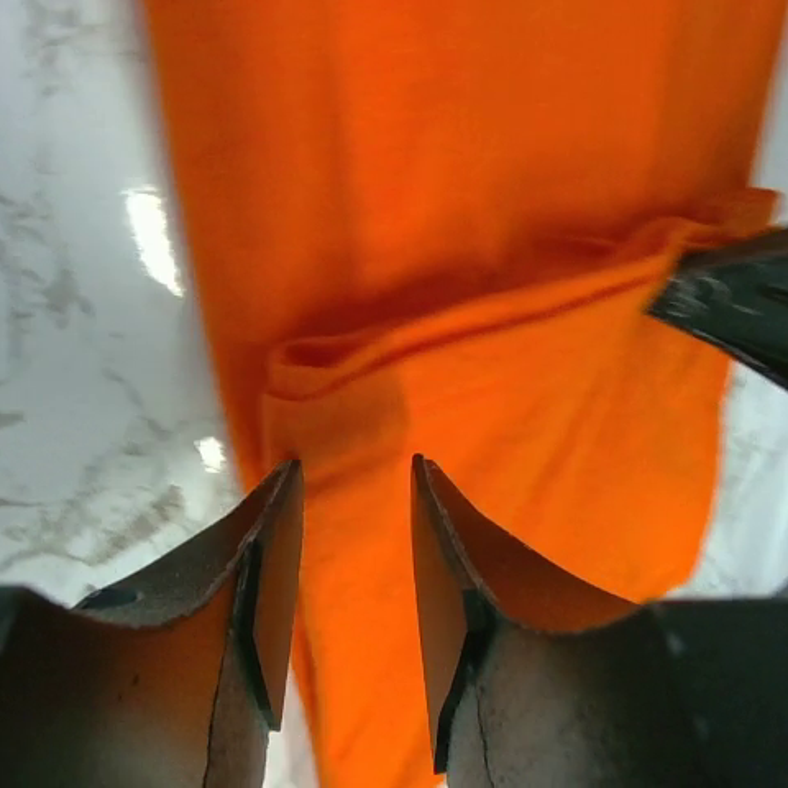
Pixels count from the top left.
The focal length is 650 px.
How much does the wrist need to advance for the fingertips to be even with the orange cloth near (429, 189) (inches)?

2.5 in.

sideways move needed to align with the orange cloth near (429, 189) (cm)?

Right by 1.9 cm.

